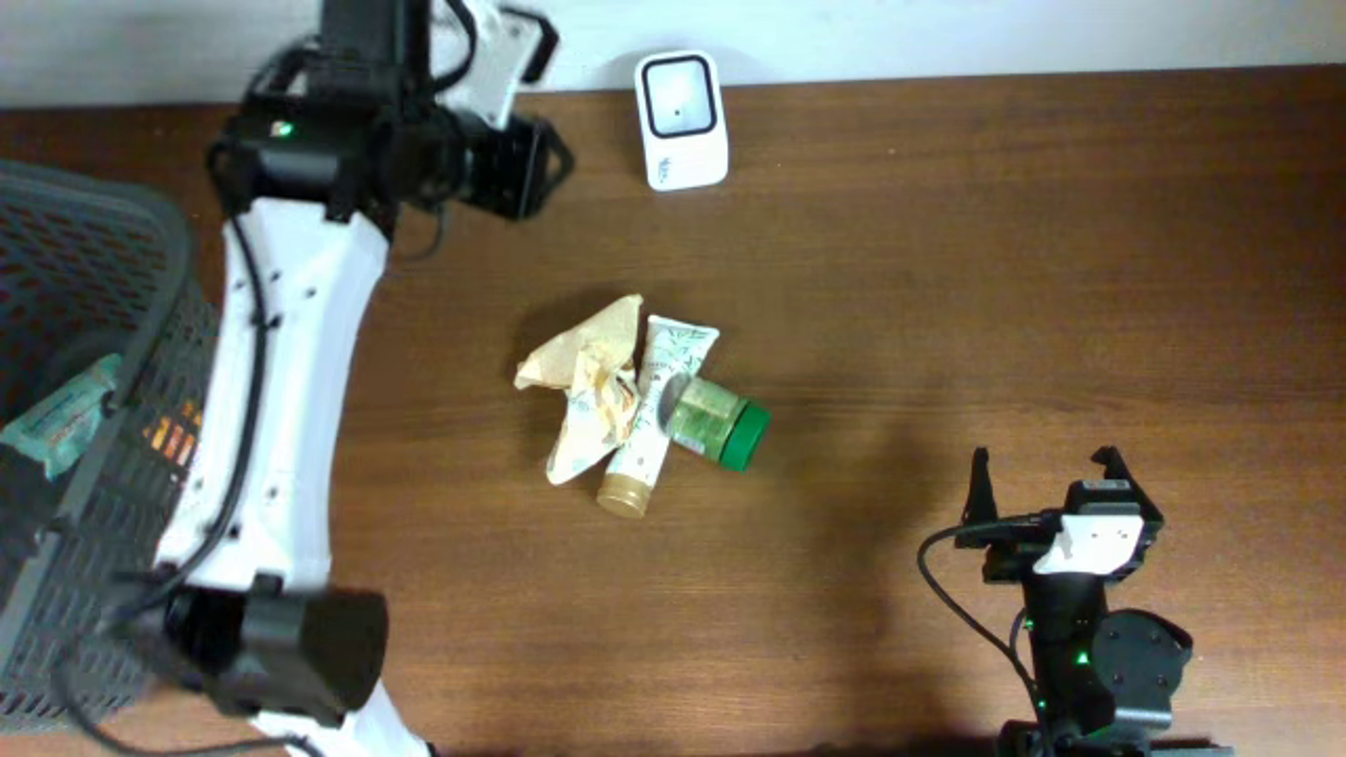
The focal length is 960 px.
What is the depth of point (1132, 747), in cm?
65.8
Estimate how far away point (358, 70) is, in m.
0.514
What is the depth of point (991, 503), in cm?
72.4
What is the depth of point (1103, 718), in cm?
60.2
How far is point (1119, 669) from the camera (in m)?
0.595
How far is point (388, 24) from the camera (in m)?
0.514
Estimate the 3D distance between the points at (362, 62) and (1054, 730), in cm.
60.6
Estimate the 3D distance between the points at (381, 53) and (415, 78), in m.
0.032
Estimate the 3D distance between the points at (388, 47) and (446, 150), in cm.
7.4
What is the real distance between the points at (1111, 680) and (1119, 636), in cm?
2.9
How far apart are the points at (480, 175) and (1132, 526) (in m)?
0.533
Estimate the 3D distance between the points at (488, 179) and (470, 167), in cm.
2.5
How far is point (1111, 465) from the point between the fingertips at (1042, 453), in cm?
5.2
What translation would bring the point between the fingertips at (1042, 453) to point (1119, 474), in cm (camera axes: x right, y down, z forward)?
4.8, 1.4, -3.2
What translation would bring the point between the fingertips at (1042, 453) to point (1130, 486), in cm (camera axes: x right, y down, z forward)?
5.1, 2.2, -4.2
